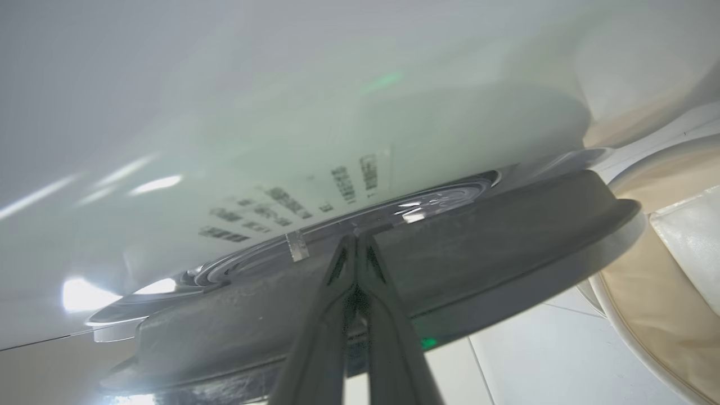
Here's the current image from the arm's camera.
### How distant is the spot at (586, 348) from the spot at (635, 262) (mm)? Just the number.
505

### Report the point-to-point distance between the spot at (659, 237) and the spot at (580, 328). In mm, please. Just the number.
497

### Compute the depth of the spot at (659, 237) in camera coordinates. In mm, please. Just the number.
327

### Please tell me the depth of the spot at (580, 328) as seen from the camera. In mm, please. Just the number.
689

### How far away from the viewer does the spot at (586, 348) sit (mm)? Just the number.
680

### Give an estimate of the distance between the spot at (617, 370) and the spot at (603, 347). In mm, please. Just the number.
69

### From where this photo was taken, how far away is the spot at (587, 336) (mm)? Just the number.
672

